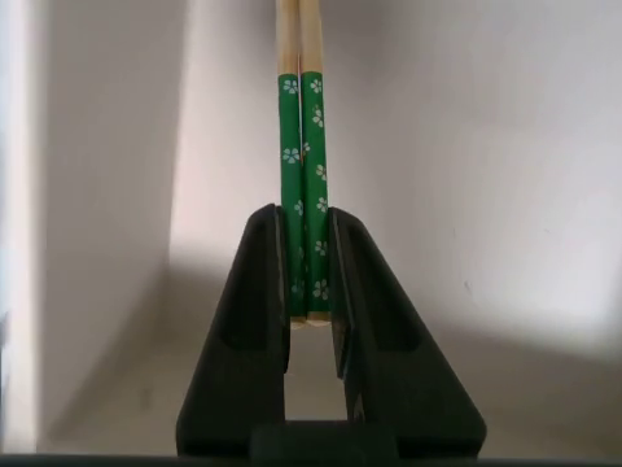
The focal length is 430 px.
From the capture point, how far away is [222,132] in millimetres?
285

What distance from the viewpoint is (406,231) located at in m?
0.29

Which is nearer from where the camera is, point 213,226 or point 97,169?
point 97,169

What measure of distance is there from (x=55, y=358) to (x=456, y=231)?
9.57 inches

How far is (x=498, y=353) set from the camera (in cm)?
30.0

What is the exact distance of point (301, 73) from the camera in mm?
141

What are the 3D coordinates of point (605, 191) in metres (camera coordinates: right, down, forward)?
(0.171, -0.025, 0.262)

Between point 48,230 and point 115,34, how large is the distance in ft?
0.34

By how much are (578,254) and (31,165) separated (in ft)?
0.99

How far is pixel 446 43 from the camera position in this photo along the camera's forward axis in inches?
10.01

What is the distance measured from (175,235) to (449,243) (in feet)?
0.62

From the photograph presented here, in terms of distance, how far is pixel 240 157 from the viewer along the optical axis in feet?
0.94

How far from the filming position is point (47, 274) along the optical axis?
18.4 centimetres

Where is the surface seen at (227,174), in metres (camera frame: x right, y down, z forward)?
(-0.059, -0.041, 0.292)

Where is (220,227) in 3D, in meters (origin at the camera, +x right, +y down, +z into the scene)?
(-0.065, -0.004, 0.302)

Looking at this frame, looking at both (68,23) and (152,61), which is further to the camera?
(152,61)

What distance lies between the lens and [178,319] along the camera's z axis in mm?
322

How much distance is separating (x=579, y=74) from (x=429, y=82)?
7.9 cm

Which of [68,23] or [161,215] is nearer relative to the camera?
[68,23]

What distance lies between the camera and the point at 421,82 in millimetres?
262

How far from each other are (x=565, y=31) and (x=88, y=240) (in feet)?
0.92
